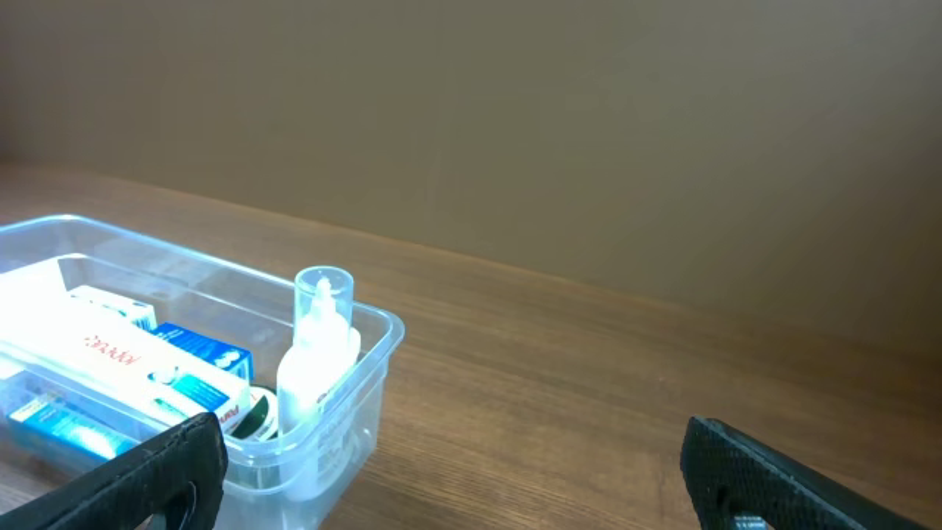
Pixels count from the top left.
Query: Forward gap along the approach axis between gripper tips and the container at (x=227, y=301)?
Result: Approx. 9.4 inches.
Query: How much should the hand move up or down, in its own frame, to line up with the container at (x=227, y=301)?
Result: Move 4.0 inches down.
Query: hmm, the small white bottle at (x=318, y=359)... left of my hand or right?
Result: I'd say left.
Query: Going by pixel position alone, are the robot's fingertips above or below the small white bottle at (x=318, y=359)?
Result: The robot's fingertips appear below the small white bottle at (x=318, y=359) in the shot.
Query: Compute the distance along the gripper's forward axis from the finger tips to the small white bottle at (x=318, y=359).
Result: Around 5.1 inches to go.
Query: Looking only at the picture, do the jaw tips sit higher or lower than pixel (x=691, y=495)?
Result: The jaw tips are higher in the picture.
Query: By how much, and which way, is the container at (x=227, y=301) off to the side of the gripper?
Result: Around 7.1 inches left.
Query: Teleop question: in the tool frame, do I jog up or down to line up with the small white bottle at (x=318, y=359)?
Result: You'd move down.
